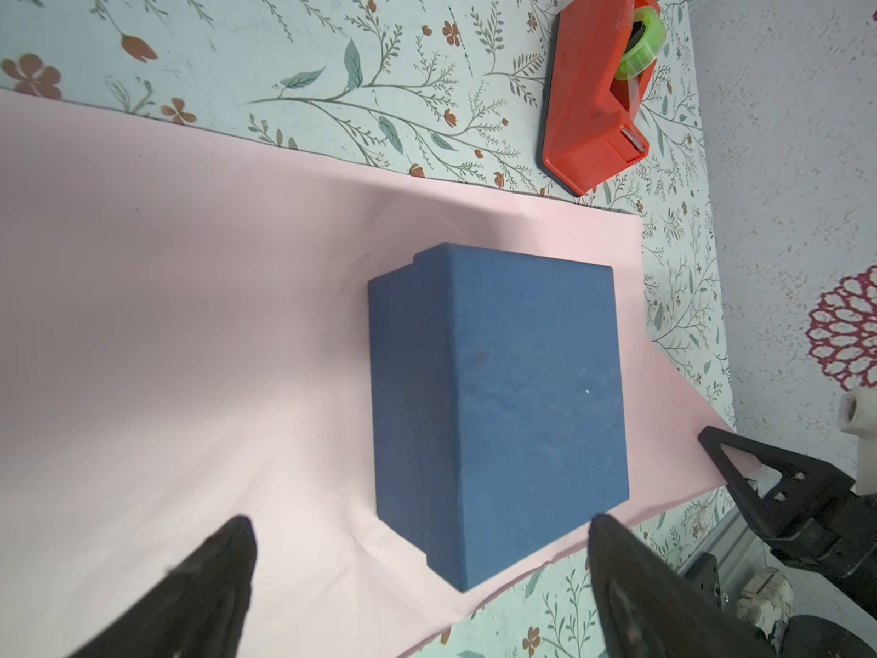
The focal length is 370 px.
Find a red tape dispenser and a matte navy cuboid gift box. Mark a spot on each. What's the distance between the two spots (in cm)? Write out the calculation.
Red tape dispenser: at (611, 33), depth: about 28.3 cm
Matte navy cuboid gift box: at (498, 407), depth: about 16.0 cm
Offset in the image plane: about 26.9 cm
Depth offset = 28.3 - 16.0 = 12.3 cm
Straight-line distance = sqrt(offset in the image plane^2 + depth offset^2) = sqrt(26.9^2 + 12.3^2) = 29.6 cm
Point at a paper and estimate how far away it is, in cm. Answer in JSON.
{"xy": [155, 264], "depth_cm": 15.5}
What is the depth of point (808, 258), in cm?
51.6
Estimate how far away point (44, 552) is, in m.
0.13
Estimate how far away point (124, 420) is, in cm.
14.6
